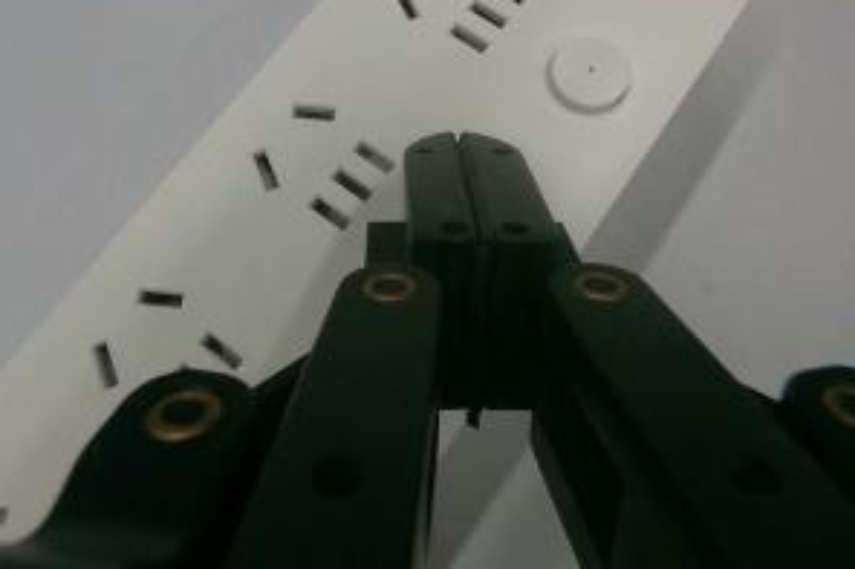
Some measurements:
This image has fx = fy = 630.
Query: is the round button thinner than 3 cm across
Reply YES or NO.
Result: YES
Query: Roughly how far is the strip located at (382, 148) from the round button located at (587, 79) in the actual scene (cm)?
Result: 4.0
